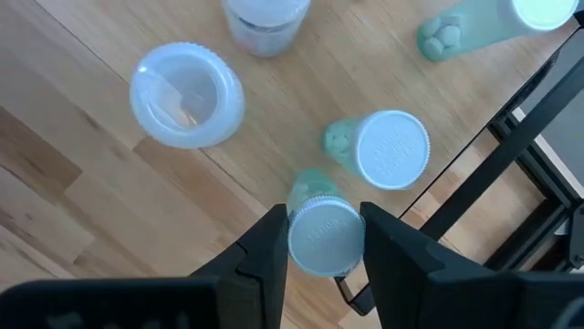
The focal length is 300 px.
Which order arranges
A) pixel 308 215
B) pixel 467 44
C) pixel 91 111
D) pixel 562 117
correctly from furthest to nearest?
pixel 562 117 > pixel 91 111 > pixel 467 44 > pixel 308 215

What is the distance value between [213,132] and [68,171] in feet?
0.861

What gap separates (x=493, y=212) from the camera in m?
0.347

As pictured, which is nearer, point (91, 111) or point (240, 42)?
point (240, 42)

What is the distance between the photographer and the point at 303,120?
0.153m

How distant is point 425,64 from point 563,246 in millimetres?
347

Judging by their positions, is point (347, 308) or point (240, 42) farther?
point (347, 308)

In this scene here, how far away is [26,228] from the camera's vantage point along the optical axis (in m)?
0.275

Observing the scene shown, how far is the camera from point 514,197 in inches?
13.68

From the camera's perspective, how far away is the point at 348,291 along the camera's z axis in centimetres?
14.6

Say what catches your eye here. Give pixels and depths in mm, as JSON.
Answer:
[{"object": "teal bottle", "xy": [321, 231], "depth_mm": 95}]

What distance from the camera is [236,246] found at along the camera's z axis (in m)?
0.072

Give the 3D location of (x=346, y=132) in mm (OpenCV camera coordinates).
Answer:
(22, -14, 131)

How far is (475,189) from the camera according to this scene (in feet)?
0.440

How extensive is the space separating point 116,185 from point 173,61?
24.5 cm

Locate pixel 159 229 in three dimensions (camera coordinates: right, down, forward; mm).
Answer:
(-138, 64, 293)

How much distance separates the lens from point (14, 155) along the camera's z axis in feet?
0.871

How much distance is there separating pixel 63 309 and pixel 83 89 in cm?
29.7
